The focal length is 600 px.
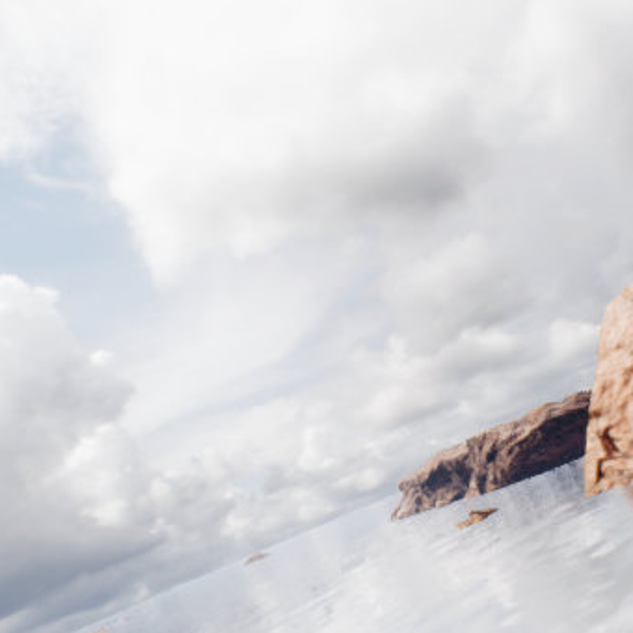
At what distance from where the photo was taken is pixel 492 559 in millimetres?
67481

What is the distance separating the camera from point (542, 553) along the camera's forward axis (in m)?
59.5

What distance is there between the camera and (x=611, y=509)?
6630 centimetres

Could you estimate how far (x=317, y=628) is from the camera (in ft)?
236

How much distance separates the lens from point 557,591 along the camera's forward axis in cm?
4494

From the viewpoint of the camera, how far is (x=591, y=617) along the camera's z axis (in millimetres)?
36343

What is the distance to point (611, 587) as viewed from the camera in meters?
40.3

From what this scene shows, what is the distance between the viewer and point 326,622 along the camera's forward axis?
2873 inches

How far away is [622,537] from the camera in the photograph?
52.1 metres
